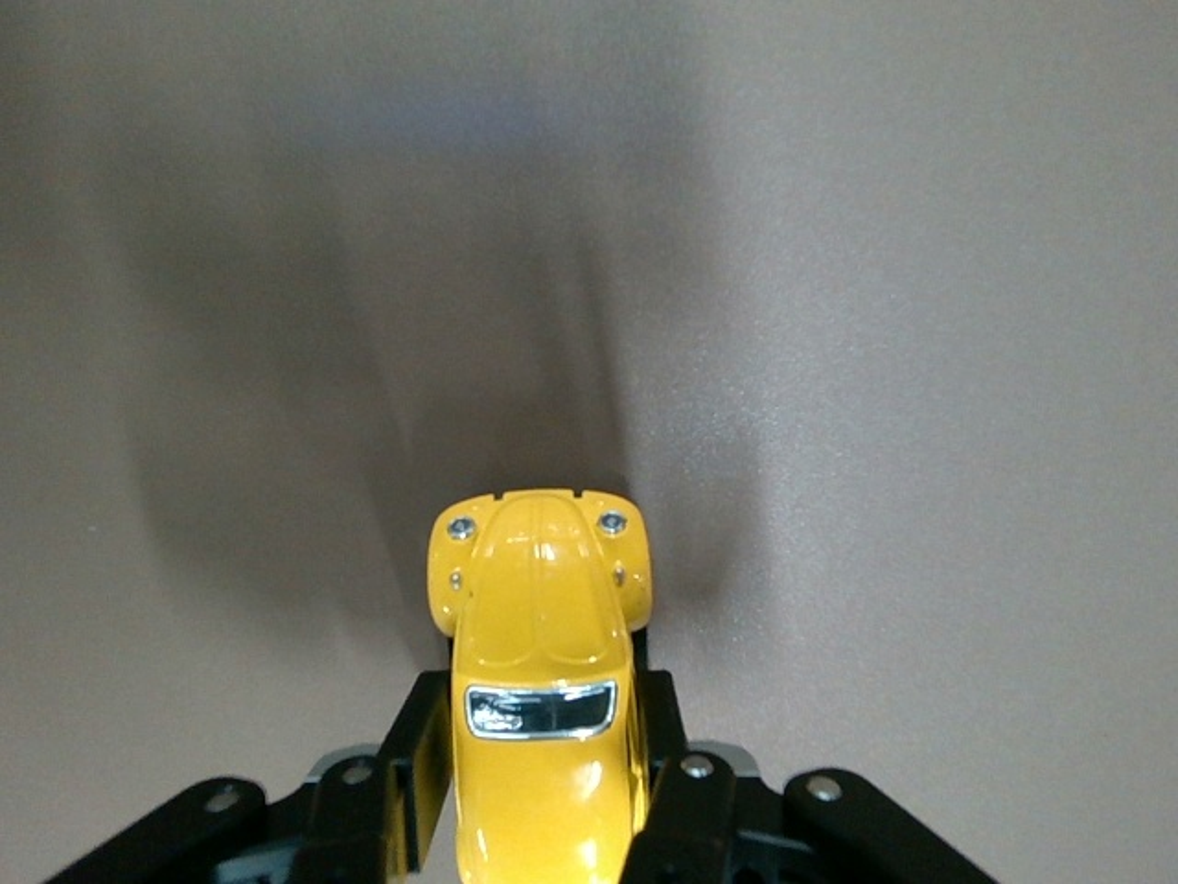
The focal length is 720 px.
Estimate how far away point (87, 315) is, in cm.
15.3
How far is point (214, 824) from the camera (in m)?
0.101
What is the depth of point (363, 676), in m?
0.170
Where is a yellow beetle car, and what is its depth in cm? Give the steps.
Position in the image: (538, 571)
Edges: (451, 686), (634, 686)
Size in pixels = 634 - 451 = 183 px
True size: about 3.3 cm
Distance from the camera = focal length * true size / size in pixels = 720 * 3.3 / 183 = 13.0 cm
